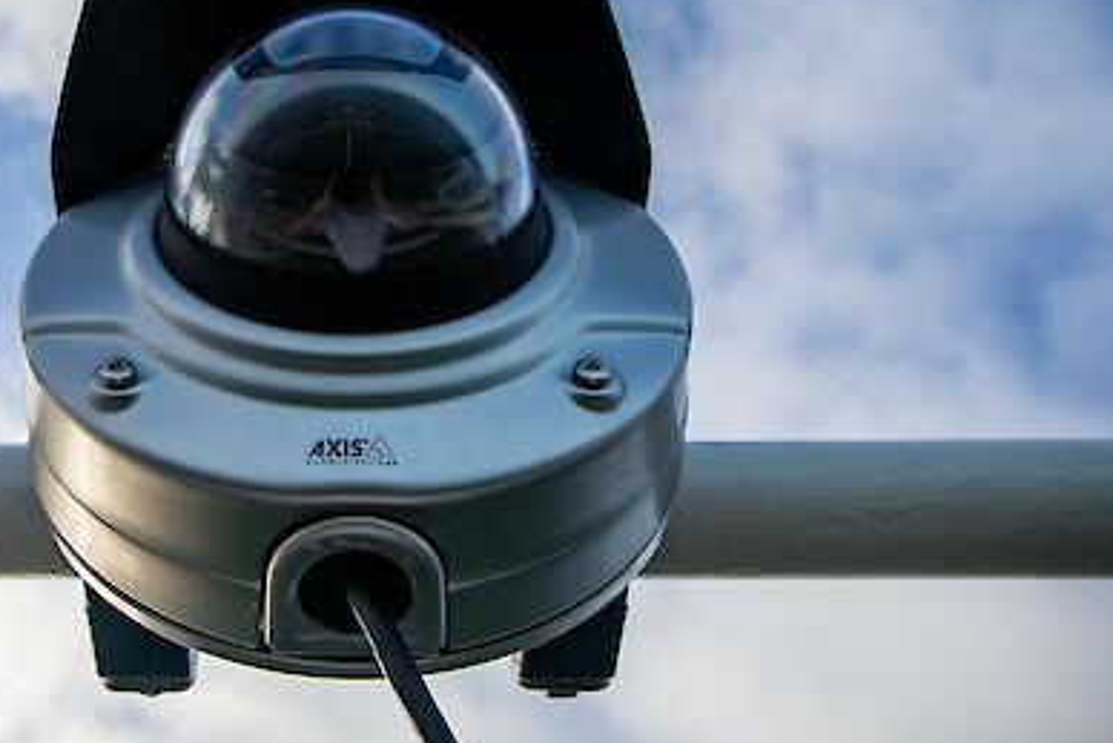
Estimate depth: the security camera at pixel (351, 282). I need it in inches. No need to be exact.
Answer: 13 inches
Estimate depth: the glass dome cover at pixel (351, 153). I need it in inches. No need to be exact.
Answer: 14 inches
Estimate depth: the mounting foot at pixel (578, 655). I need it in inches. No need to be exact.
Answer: 16 inches
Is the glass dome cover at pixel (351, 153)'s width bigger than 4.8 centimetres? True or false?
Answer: true
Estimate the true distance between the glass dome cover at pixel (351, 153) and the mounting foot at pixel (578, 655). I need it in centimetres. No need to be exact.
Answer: 16 centimetres
